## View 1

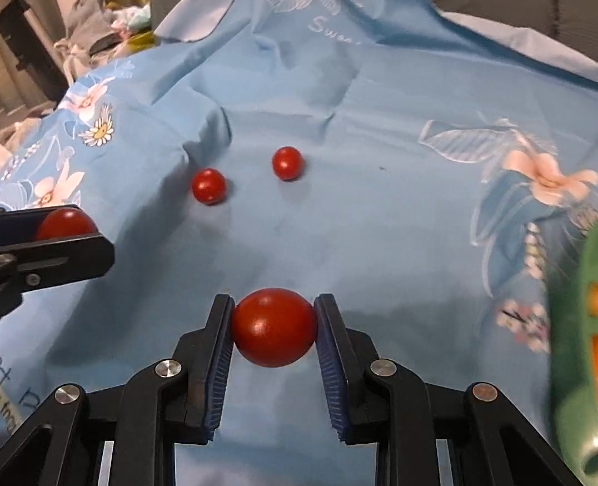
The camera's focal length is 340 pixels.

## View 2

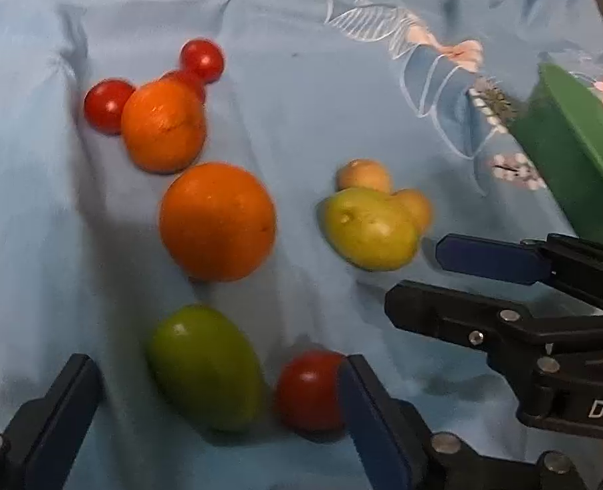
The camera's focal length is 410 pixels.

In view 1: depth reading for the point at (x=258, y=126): 30.5cm
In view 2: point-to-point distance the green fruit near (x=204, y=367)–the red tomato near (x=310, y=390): 3.6cm
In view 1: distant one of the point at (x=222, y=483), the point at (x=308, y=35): The point at (x=308, y=35)
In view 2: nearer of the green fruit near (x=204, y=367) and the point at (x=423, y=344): The green fruit near (x=204, y=367)
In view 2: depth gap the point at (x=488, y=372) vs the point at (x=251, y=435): 3.9cm
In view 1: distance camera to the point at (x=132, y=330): 20.5cm
